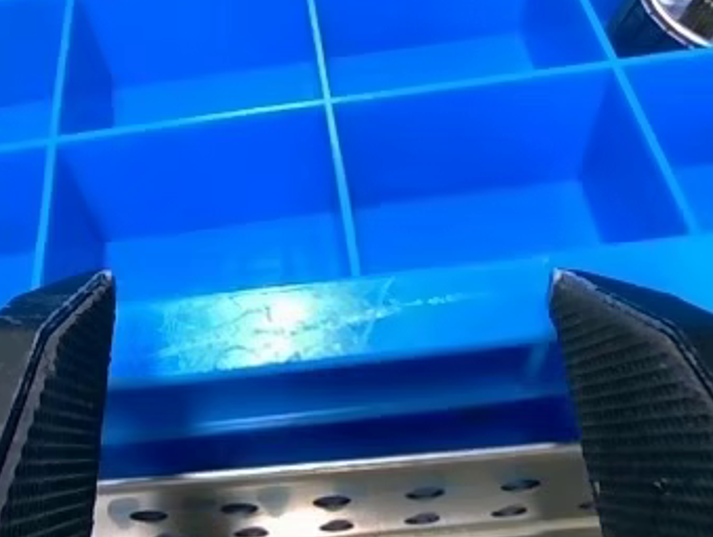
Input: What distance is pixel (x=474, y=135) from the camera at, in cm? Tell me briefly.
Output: Somewhere near 16.8 centimetres.
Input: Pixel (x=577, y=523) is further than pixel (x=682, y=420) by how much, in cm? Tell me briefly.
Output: 7.5 centimetres more distance.
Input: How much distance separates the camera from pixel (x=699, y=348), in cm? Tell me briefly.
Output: Close to 8.0 centimetres.
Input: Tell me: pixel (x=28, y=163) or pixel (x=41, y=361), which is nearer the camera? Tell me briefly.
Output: Pixel (x=41, y=361) is nearer.
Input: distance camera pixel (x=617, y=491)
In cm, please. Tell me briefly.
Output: That's 9.3 centimetres.
